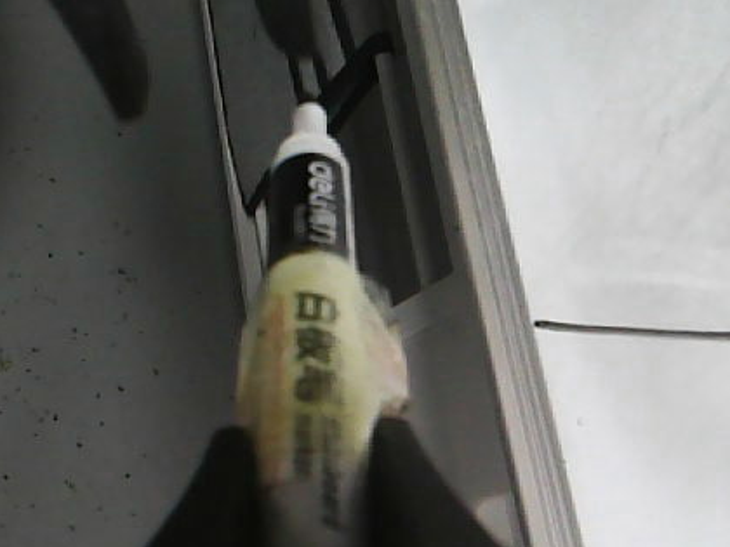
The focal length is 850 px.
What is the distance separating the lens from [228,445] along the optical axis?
0.105 m

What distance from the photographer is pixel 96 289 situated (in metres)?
1.085

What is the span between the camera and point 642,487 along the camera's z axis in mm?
297

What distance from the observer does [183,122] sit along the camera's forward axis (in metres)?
1.195

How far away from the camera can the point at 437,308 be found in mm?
436

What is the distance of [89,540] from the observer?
3.264ft

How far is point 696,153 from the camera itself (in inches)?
11.88

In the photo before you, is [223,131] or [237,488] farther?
[223,131]

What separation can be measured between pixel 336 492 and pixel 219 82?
2.246ft

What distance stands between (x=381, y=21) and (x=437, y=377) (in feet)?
0.650

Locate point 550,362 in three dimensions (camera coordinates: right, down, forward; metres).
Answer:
(0.067, 0.032, 0.316)

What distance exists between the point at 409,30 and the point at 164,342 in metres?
0.807

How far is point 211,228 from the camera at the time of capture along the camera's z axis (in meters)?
1.165

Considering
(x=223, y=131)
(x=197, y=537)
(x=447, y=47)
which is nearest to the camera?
(x=197, y=537)

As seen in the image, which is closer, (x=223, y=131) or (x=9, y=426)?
(x=223, y=131)

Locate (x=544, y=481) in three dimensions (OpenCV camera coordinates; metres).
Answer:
(0.064, 0.074, 0.311)

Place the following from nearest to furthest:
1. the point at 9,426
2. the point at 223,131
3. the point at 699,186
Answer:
1. the point at 699,186
2. the point at 223,131
3. the point at 9,426

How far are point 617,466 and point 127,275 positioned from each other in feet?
2.954

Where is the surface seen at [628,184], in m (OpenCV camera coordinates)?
(0.093, -0.032, 0.311)

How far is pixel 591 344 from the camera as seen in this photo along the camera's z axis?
1.018 ft

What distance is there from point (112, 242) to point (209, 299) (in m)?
0.150

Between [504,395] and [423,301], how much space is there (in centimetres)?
13.3
